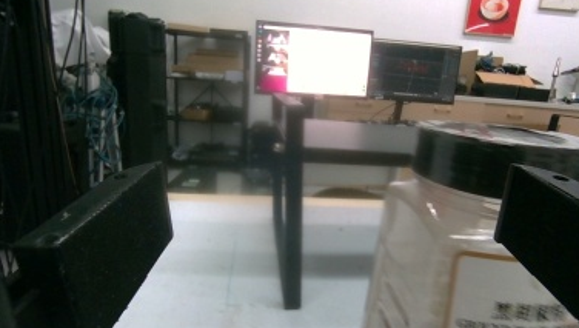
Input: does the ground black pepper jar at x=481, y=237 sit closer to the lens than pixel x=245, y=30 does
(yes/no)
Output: yes
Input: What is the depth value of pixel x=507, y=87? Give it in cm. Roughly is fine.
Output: 261 centimeters
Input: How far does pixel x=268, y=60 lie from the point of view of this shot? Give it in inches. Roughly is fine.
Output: 66 inches
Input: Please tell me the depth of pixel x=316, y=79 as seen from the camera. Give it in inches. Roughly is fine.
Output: 68 inches
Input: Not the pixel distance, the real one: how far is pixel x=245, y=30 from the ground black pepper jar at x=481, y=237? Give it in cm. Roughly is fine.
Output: 307 centimeters
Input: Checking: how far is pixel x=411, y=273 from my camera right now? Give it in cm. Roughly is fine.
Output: 13 centimeters
